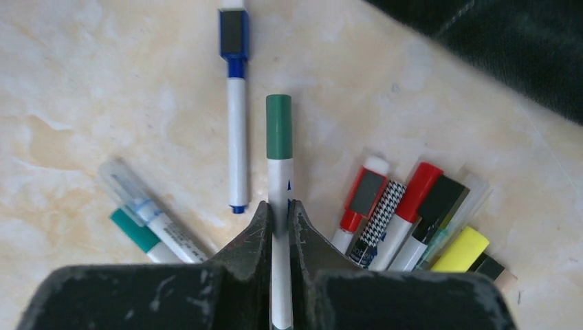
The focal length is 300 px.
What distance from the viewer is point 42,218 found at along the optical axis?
0.596 ft

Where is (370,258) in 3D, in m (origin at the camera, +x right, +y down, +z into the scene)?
(0.041, 0.047, 0.153)

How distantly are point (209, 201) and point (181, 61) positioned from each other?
0.259ft

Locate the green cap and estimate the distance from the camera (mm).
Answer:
(278, 123), 138 mm

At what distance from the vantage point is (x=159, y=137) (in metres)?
0.168

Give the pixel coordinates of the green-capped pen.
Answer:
[280, 172]

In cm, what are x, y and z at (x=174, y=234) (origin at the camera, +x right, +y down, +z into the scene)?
(-6.5, 3.7, 16.4)

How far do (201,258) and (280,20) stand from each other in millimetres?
136

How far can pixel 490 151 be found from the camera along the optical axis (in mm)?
150

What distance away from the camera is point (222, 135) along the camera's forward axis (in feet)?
0.537

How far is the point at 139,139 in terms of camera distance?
16.9cm

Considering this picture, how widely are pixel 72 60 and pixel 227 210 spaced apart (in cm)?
12.4

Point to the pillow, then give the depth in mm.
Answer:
[515,48], 119 mm

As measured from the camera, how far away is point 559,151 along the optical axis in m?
0.146

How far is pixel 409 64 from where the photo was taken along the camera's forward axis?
0.149m

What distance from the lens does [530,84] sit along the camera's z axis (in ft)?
0.406

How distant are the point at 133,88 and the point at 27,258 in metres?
0.130

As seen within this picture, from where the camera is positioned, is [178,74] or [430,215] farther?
[178,74]

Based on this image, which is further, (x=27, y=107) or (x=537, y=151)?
(x=27, y=107)
